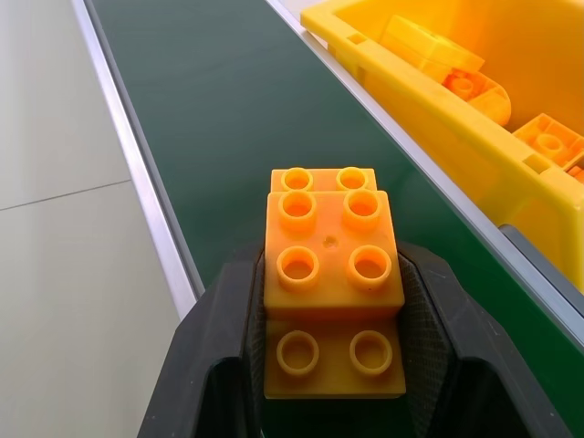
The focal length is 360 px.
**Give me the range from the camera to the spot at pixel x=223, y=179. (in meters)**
Around 0.123 meters.

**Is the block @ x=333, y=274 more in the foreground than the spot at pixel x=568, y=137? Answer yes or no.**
Yes.

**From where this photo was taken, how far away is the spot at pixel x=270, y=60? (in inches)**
Maybe 6.4 inches.

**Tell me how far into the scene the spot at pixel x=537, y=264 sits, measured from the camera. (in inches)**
Approximately 4.1 inches.

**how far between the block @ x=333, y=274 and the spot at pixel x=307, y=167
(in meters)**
About 0.056 meters.

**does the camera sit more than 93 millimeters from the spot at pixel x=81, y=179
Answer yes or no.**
Yes.

